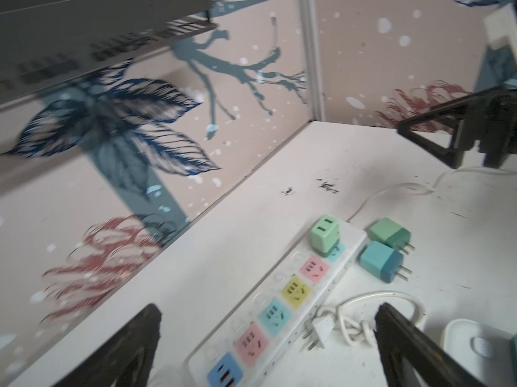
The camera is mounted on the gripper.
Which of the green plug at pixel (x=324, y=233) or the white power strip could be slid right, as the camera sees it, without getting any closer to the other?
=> the green plug
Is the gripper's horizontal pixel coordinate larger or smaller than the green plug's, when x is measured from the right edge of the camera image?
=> larger
